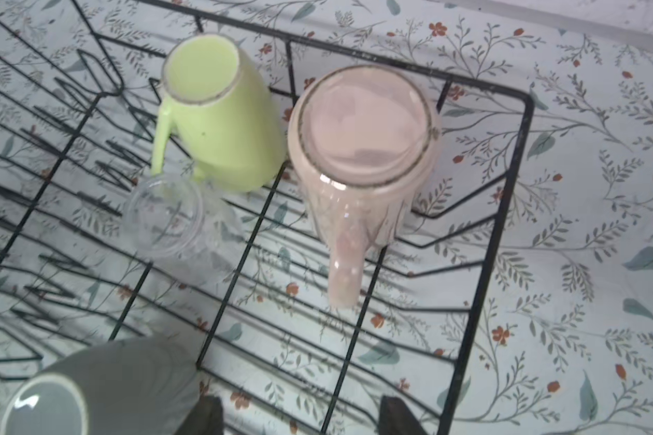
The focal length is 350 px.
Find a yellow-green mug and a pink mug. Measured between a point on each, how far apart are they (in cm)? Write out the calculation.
Yellow-green mug: pixel (216, 102), depth ≈ 22.7 cm
Pink mug: pixel (365, 121), depth ≈ 19.2 cm
Gap across the image ≈ 9.3 cm
Depth gap = 22.7 − 19.2 = 3.5 cm
Total distance = √(gap across the image² + depth gap²) = √(9.3² + 3.5²) = 9.9 cm
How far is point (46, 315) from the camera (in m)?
0.338
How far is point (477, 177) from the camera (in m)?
0.323
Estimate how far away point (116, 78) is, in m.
0.413
